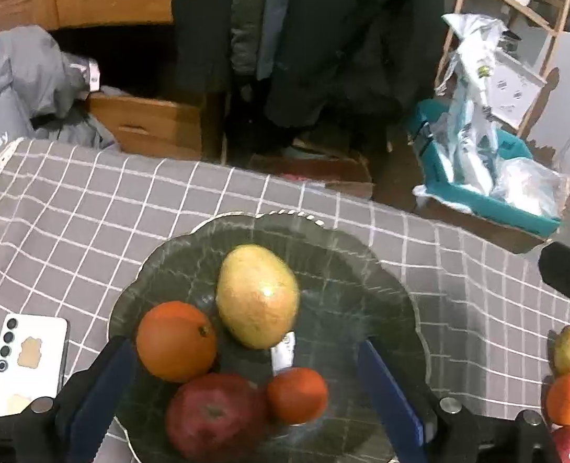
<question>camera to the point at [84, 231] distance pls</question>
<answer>289 mm</answer>
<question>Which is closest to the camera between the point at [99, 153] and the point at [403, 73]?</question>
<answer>the point at [99, 153]</answer>
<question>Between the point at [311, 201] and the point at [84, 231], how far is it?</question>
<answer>245 mm</answer>
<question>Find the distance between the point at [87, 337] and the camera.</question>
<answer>233 mm</answer>
